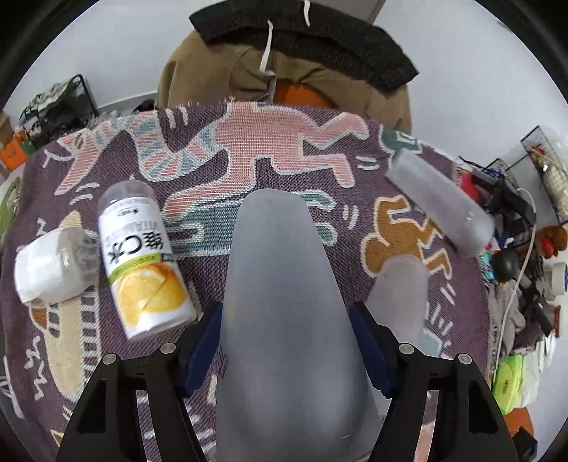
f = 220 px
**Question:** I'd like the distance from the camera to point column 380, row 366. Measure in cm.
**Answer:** about 7.0 cm

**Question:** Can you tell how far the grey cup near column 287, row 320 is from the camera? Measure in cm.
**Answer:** about 9.6 cm

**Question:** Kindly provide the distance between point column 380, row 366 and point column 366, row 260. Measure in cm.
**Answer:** about 18.1 cm

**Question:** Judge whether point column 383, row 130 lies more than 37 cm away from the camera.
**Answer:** no

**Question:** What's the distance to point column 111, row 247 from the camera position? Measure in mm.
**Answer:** about 126 mm

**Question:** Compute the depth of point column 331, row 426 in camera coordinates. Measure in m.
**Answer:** about 0.064 m

